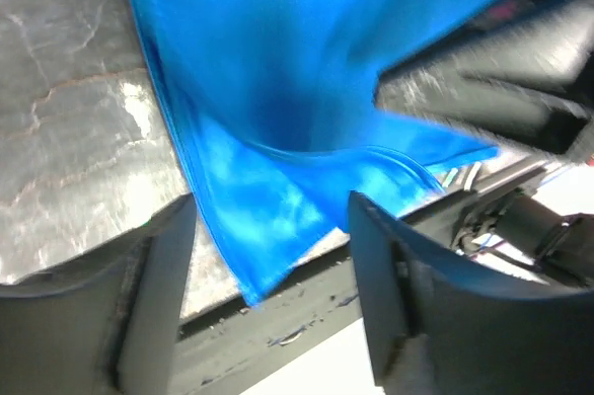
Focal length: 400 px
Q1. fingers to the cloth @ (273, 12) how far
Answer in cm. Number only.
A1. 7.8

